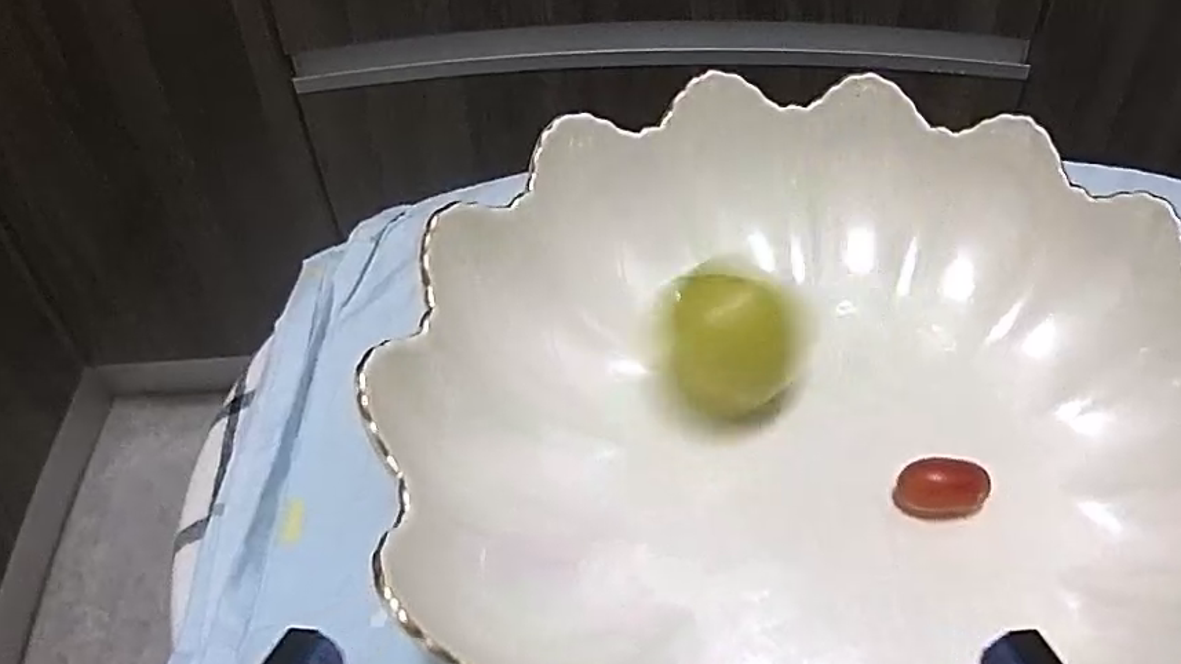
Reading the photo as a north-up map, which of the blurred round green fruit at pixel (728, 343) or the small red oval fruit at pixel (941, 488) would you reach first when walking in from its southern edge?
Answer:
the small red oval fruit
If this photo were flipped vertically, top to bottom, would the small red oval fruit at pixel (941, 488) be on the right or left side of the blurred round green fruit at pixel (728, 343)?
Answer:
right
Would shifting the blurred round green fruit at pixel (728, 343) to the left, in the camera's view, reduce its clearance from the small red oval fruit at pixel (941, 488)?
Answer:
no
